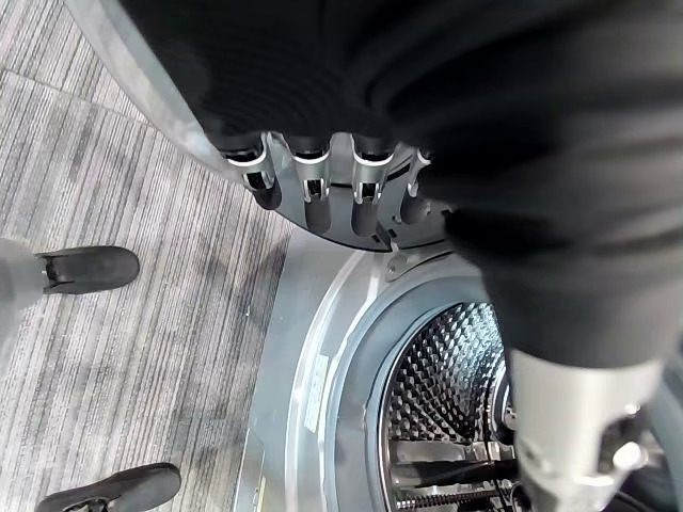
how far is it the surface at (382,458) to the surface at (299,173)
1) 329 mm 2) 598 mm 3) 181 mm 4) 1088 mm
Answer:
1) 329 mm
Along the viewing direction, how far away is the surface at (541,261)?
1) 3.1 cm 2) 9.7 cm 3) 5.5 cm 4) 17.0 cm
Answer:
3) 5.5 cm
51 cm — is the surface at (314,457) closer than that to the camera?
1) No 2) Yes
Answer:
2) Yes
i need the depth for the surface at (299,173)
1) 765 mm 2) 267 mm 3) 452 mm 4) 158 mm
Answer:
4) 158 mm
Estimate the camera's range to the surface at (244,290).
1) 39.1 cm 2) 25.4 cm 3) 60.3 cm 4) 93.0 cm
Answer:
3) 60.3 cm
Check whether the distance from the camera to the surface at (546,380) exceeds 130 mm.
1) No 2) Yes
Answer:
1) No
